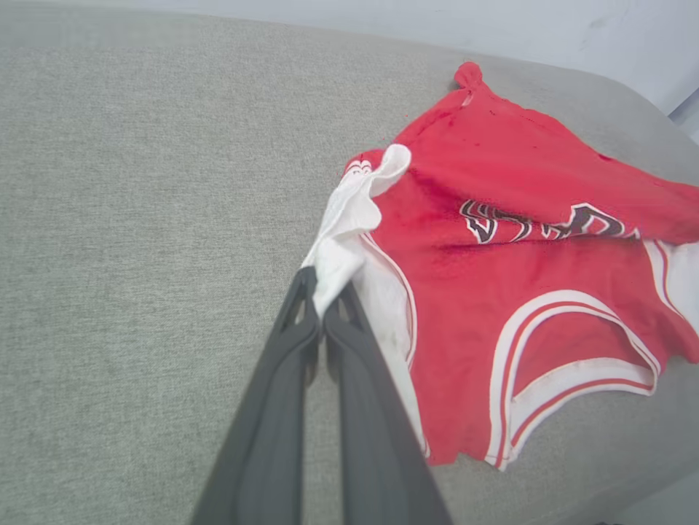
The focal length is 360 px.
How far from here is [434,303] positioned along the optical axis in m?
0.229

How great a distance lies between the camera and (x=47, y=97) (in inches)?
9.32

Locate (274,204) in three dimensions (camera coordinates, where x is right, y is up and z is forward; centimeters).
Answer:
(-5.0, 3.9, 23.6)

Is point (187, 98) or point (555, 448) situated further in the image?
point (187, 98)

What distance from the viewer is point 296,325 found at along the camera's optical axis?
80 millimetres

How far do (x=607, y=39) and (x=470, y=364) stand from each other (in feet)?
2.962

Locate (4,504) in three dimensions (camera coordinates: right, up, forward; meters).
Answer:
(-0.144, -0.101, 0.136)

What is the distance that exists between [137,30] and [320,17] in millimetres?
356

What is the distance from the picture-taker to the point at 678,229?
1.018 ft

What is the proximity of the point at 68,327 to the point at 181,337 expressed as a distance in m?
0.054

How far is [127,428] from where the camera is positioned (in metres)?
0.160

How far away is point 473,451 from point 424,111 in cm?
28.5

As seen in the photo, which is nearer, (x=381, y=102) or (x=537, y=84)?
(x=381, y=102)

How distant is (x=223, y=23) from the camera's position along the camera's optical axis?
353mm

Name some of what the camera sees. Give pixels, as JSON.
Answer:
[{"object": "white sleeve", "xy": [350, 219]}]

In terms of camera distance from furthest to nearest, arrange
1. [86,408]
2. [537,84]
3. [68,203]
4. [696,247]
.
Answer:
[537,84] > [696,247] > [68,203] > [86,408]

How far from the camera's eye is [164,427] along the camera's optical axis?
0.165 m

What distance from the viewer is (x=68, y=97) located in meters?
0.242
